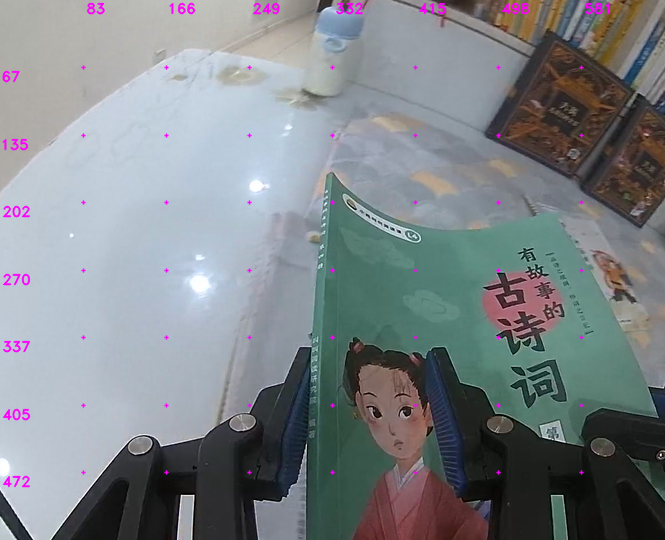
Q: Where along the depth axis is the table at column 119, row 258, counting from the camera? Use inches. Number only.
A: 9.8
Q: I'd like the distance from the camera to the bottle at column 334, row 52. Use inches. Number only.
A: 16.2
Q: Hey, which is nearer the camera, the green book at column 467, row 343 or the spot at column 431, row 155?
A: green book at column 467, row 343
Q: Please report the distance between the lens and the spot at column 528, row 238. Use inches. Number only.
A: 7.7
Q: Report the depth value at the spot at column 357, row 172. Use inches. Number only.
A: 14.5
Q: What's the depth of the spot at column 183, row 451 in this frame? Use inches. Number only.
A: 2.9
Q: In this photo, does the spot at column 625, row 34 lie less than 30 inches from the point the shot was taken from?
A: Yes
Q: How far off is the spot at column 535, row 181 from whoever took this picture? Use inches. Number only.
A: 19.5
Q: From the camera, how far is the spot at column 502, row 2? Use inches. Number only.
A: 16.0
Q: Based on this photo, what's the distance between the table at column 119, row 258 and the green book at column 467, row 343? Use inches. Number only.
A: 10.3
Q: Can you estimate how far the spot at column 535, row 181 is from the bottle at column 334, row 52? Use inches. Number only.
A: 14.9
